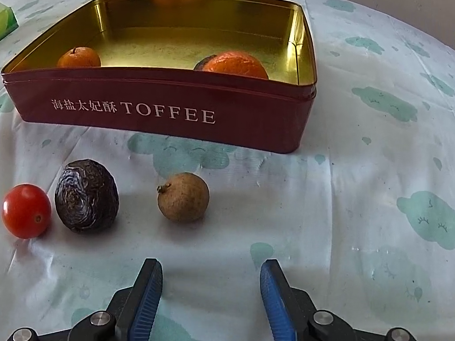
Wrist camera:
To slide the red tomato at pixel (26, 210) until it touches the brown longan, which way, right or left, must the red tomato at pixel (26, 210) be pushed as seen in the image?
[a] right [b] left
a

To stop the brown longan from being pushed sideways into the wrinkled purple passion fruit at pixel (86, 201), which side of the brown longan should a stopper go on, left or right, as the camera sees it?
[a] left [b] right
a

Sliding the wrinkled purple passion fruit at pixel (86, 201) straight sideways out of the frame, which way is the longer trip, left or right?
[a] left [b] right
b

